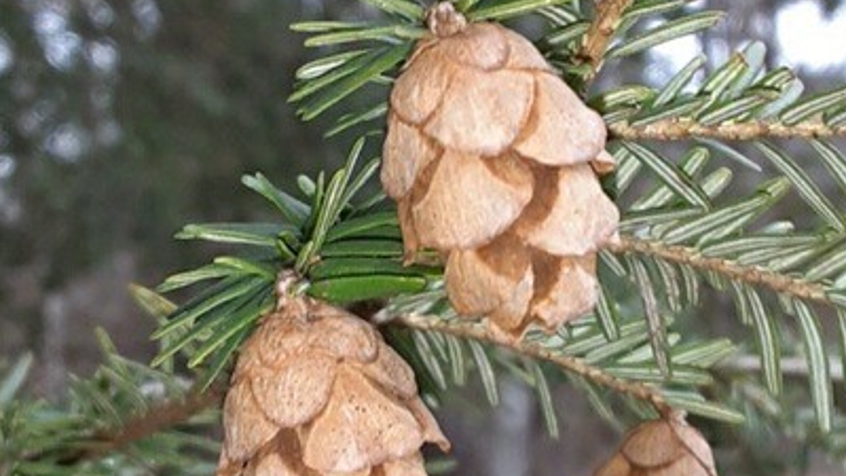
How wide is the brown pine cone at 500,176, so I know how far to open the claw?
0.012m
What's the biggest dimension of the brown pine cone at 500,176?
0.019m
How far off is the brown pine cone at 500,176 from whoever took this picture?
0.086m
